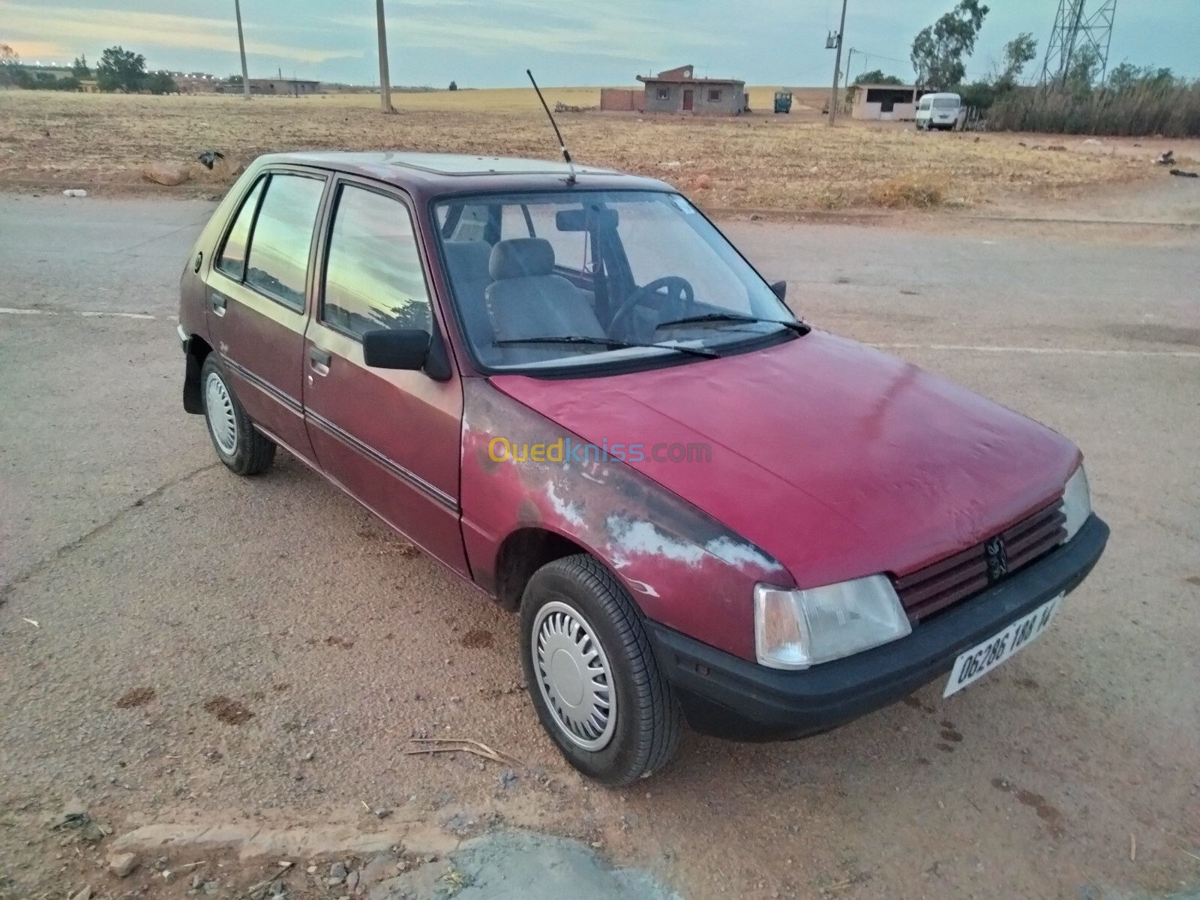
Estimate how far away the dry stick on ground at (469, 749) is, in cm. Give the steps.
Endpoints: (405, 751), (519, 762)
Actual size ≈ 36.3 cm
Apparent size = √((519 − 405)² + (762 − 751)²) = 115 px
Focal length ≈ 860 px
Depth = focal length × actual size ÷ apparent size = 860 × 36.3 ÷ 115 = 271.5 cm
